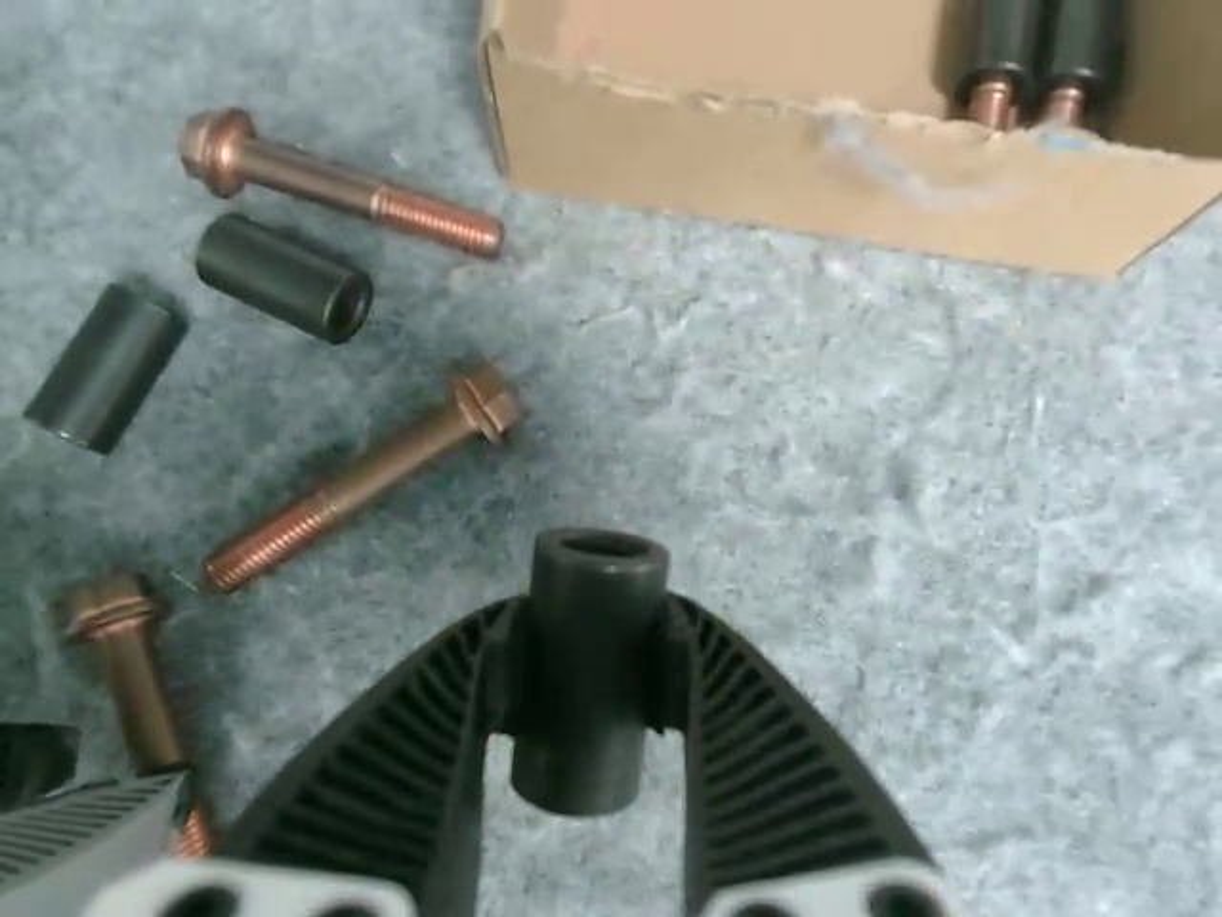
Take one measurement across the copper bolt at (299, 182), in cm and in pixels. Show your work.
Actual size ≈ 6.3 cm
Opposite edges: (184, 133), (444, 244)
Size in pixels = sqrt((444 - 184)^2 + (244 - 133)^2) = 283 px
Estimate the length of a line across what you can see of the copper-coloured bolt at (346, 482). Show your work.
Actual size ≈ 7.3 cm
Opposite edges: (207, 560), (509, 391)
Size in pixels = sqrt((509 - 207)^2 + (560 - 391)^2) = 346 px
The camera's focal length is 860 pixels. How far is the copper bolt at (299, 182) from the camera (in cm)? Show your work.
Depth = focal length * actual size / size in pixels = 860 * 6.3 / 283 = 19.1 cm
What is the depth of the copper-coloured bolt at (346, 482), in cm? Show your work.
Depth = focal length * actual size / size in pixels = 860 * 7.3 / 346 = 18.1 cm
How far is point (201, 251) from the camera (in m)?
0.192
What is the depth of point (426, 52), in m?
0.221
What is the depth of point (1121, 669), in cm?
19.2
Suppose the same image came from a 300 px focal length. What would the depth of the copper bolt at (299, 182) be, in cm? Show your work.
Depth = focal length * actual size / size in pixels = 300 * 6.3 / 283 = 6.7 cm
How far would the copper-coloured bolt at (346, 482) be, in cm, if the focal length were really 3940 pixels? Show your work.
Depth = focal length * actual size / size in pixels = 3940 * 7.3 / 346 = 83.1 cm
